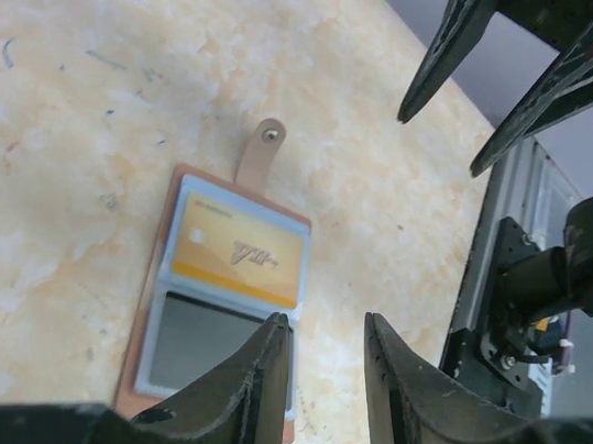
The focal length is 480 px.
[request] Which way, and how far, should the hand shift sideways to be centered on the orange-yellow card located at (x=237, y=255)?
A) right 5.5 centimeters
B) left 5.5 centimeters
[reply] B) left 5.5 centimeters
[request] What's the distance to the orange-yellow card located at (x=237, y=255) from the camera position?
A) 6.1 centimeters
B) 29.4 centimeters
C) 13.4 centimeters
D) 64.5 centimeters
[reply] B) 29.4 centimeters
